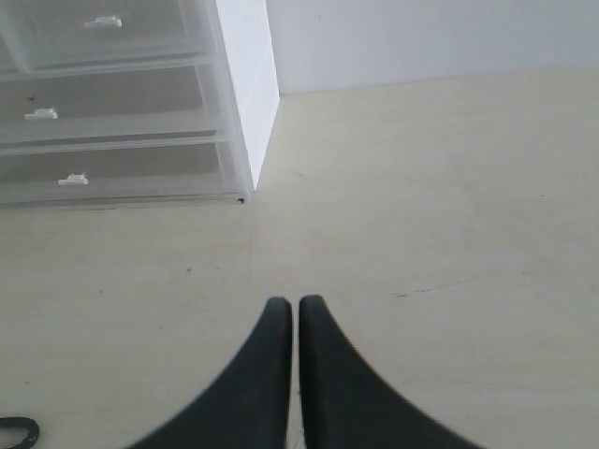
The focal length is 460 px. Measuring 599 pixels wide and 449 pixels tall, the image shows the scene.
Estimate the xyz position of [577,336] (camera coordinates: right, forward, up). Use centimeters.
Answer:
(18.2, 30.4, -8.5)

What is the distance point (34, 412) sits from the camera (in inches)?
12.06

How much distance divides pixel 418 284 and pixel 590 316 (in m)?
0.113

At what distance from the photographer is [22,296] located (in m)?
0.395

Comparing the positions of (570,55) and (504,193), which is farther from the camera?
(570,55)

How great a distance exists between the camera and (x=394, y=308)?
0.340 m

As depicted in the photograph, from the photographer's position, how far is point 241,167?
458mm

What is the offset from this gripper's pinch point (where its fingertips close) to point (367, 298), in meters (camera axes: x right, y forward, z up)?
(0.053, 0.230, -0.039)

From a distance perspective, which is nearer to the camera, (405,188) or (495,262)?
(495,262)

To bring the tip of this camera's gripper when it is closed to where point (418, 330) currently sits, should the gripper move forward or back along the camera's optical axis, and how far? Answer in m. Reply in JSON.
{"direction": "forward", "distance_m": 0.202}

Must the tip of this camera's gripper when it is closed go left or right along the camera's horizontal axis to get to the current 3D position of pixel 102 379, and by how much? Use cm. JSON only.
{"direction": "left", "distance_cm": 13.4}

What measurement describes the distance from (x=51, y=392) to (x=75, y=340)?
0.042 metres

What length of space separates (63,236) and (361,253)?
29.2cm

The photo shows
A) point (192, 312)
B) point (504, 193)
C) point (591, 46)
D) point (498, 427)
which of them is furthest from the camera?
point (591, 46)

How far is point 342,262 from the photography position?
384 mm

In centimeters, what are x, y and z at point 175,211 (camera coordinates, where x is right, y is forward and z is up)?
(-12.4, 46.8, -0.6)

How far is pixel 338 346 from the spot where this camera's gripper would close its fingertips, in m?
0.031

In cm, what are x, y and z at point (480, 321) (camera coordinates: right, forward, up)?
(12.7, 32.3, -8.0)

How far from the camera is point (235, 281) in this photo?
38.1 centimetres

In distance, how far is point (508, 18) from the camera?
593mm

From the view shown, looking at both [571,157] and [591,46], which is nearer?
[571,157]

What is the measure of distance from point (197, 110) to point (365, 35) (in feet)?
0.953

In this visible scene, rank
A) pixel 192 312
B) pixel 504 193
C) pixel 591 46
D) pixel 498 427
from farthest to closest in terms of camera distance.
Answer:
pixel 591 46
pixel 504 193
pixel 192 312
pixel 498 427

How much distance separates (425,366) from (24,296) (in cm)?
32.9

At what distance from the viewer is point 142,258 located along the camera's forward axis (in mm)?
416

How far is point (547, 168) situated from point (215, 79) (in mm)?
329

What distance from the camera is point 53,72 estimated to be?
0.405 meters
